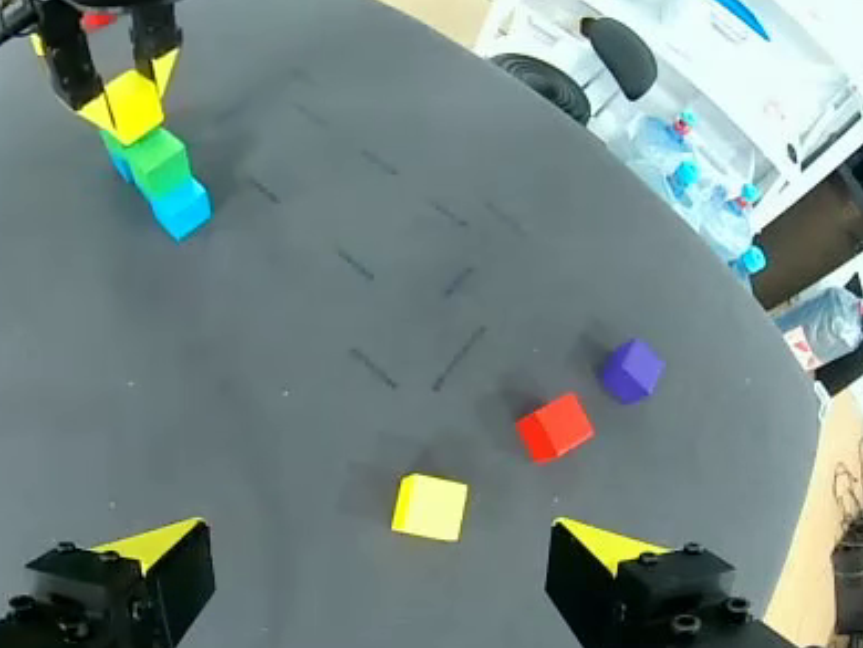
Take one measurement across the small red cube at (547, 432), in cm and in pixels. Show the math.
Actual size ≈ 4.2 cm
Edges: (524, 444), (586, 413)
Apparent size = √((586 - 524)² + (444 - 413)²) = 69 px
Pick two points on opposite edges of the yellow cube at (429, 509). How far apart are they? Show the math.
Actual size ≈ 3.1 cm
Edges: (424, 537), (436, 478)
Apparent size = √((436 - 424)² + (537 - 478)²) = 60 px
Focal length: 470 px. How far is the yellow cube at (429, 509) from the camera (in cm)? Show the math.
Depth = focal length × actual size / apparent size = 470 × 3.1 / 60 = 24.3 cm
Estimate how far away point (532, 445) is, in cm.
27.7
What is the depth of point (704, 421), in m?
0.324
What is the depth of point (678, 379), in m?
0.330
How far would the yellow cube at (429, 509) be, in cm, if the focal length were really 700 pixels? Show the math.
Depth = focal length × actual size / apparent size = 700 × 3.1 / 60 = 36.2 cm
